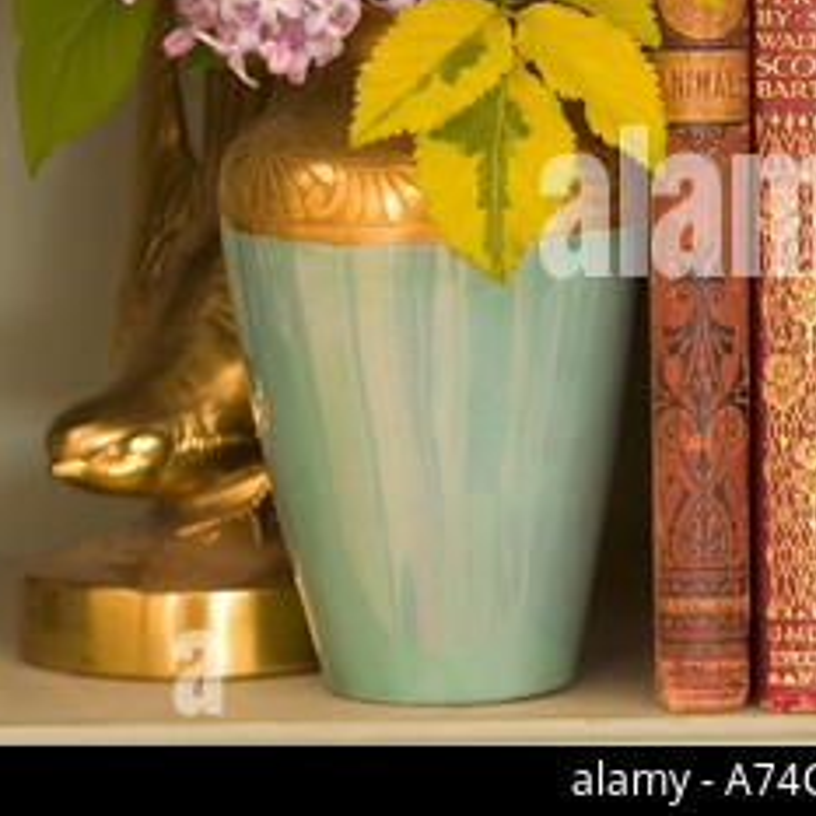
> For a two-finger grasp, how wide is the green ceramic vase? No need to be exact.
Roughly 8 centimeters
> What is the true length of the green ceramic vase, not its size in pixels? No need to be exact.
Roughly 14 centimeters
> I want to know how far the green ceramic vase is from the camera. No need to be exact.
Roughly 87 centimeters
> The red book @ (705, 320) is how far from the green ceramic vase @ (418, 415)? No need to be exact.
Roughly 7 centimeters
